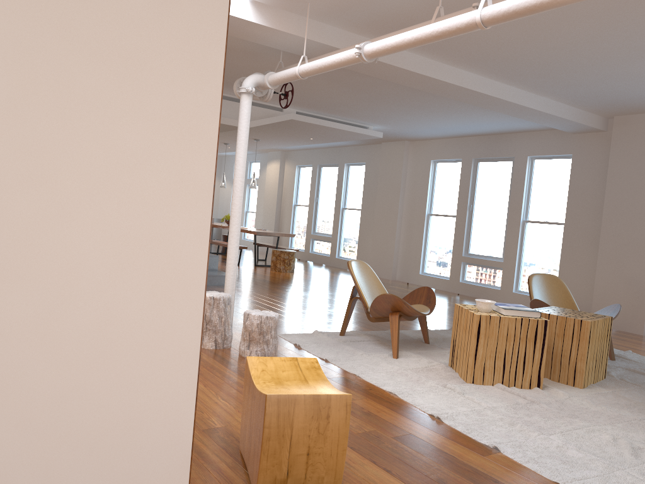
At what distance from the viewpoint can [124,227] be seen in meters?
1.28

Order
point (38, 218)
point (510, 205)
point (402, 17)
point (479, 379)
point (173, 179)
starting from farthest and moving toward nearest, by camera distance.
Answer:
1. point (510, 205)
2. point (402, 17)
3. point (479, 379)
4. point (173, 179)
5. point (38, 218)

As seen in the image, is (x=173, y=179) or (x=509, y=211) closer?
(x=173, y=179)

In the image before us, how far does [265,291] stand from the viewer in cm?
777

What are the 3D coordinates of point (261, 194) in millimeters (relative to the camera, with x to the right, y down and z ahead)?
(-1722, -1333, 15661)

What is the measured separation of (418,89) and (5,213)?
6007 millimetres

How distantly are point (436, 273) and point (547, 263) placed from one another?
88.9 inches

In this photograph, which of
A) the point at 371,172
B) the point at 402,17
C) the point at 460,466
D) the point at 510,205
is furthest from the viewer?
the point at 371,172

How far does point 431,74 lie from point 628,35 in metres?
1.80

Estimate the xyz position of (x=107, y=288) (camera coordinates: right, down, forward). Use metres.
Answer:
(-0.49, 0.11, 1.27)

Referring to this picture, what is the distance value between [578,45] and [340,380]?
354 centimetres

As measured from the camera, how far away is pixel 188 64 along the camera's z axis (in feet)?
4.36

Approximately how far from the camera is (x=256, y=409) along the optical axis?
7.45 ft

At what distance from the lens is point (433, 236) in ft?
33.8

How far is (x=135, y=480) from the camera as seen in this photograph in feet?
4.42

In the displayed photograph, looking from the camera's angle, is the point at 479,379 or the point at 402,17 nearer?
the point at 479,379

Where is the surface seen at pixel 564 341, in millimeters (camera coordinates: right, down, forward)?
(1863, 768, 4297)

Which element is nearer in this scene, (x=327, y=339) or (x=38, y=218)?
(x=38, y=218)

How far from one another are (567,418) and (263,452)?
2212 millimetres

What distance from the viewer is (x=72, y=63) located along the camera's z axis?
1186mm

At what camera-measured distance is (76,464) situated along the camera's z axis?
127 cm

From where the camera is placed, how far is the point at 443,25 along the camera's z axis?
125 inches

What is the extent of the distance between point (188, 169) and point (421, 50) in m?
4.56
